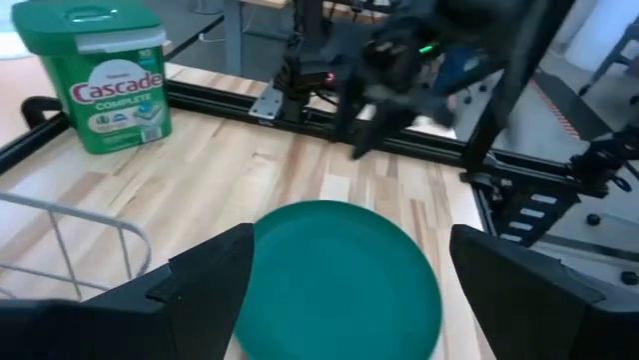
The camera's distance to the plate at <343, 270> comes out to 0.419 metres.
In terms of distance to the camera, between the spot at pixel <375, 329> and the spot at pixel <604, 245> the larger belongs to the spot at pixel <604, 245>.
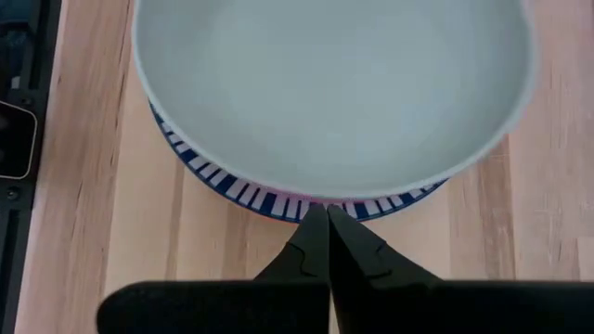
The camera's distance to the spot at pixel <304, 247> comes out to 0.073 metres.
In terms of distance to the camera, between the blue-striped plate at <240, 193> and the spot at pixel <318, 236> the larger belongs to the blue-striped plate at <240, 193>.
